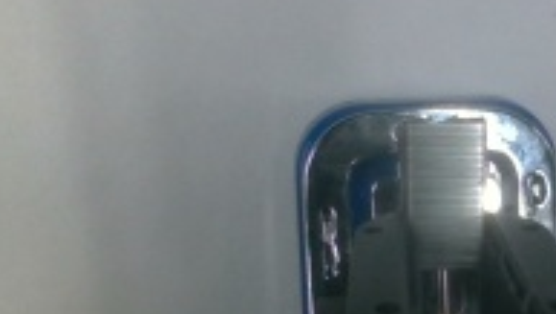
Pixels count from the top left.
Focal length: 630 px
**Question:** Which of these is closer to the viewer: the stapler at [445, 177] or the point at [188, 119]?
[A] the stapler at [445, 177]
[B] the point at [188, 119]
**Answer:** A

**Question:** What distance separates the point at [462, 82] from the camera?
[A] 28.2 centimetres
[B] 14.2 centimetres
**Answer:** B

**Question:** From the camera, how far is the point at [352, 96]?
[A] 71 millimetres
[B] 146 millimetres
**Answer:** B

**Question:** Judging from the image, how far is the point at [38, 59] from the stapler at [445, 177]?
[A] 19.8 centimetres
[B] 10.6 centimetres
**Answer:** B

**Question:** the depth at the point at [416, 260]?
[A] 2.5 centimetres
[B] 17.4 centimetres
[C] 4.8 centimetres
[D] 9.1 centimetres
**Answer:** D

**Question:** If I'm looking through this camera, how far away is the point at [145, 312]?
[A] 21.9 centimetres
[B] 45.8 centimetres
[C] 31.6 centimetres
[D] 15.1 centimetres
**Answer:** D

